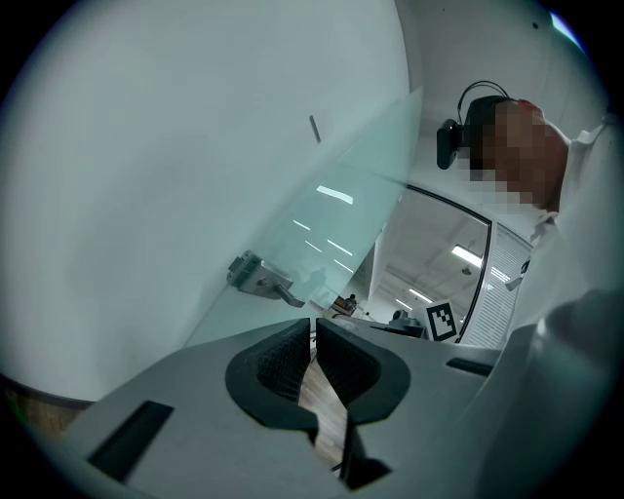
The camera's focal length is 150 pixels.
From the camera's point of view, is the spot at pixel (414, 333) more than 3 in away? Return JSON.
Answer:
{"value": true}
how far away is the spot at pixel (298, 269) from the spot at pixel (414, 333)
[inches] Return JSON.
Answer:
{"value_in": 12.6}
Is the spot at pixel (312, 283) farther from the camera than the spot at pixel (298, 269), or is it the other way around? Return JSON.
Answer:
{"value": "spot at pixel (312, 283)"}
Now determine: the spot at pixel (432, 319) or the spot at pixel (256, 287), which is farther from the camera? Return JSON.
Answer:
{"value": "spot at pixel (256, 287)"}
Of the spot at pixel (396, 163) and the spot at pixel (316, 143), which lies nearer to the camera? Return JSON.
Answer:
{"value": "spot at pixel (316, 143)"}
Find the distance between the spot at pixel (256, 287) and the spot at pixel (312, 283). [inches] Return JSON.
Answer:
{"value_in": 12.0}
